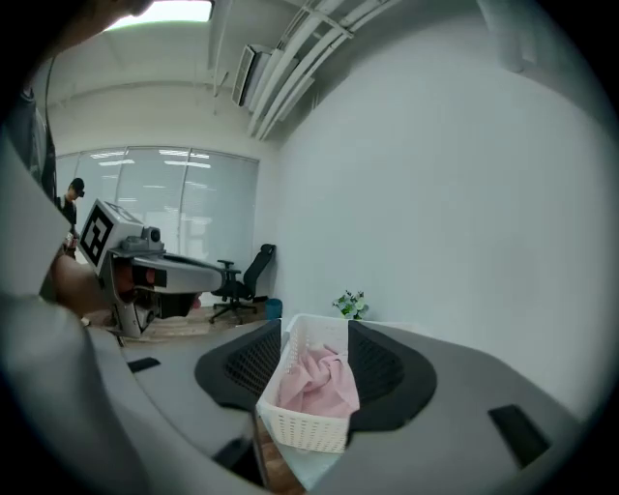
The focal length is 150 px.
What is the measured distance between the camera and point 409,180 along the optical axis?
1.819 ft

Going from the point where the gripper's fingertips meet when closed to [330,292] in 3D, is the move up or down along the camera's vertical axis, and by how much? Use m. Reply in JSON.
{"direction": "down", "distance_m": 0.266}

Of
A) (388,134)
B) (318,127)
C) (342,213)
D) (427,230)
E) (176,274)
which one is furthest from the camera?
(318,127)

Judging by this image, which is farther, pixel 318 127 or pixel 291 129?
pixel 291 129

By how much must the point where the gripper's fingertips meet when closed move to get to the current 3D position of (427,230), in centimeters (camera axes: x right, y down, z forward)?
(48.1, -12.3, 39.2)

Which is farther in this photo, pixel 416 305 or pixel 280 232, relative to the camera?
pixel 280 232

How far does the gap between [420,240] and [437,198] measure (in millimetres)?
184

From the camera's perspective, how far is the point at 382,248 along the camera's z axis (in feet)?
2.228

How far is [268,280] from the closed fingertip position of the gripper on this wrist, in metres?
2.473

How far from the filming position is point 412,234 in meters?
0.552

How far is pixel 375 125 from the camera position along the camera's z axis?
2.232 ft

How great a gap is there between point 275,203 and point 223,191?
0.823m

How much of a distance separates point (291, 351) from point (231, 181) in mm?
2428

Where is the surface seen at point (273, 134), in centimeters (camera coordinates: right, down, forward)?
(-64.2, -197.0, 213.6)

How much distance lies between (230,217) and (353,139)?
1.967 m

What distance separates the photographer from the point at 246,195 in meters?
2.129

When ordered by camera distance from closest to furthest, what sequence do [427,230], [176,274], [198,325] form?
[176,274], [427,230], [198,325]

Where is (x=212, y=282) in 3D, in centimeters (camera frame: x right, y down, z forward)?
(-11.0, 4.0, 14.5)

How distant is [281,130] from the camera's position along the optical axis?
7.149 ft

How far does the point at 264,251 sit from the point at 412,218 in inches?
75.65

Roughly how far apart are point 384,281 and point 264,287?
215.7 cm

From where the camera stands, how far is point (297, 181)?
155.3 centimetres

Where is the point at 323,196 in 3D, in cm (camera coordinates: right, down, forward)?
(10.7, -40.6, 112.3)

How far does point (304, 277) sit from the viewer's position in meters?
1.350

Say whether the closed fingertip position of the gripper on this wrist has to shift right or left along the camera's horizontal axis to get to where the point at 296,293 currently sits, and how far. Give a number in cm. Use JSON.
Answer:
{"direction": "left", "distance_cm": 13.6}

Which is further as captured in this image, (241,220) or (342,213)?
(241,220)

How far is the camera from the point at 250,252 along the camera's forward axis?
227.3cm
